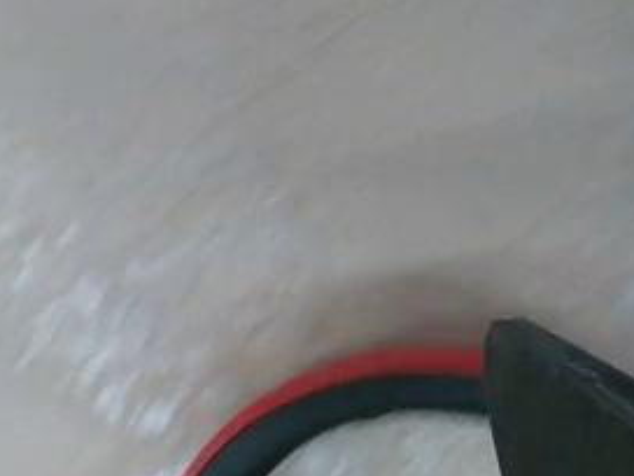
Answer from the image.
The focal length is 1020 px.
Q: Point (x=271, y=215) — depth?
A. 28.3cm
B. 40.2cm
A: A
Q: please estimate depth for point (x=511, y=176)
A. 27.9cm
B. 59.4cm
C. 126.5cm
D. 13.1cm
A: A
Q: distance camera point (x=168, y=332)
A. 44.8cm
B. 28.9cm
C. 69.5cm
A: B
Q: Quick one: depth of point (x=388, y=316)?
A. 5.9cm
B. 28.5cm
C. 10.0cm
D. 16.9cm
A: B
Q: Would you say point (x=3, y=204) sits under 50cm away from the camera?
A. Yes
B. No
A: A
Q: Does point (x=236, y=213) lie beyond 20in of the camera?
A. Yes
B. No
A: B
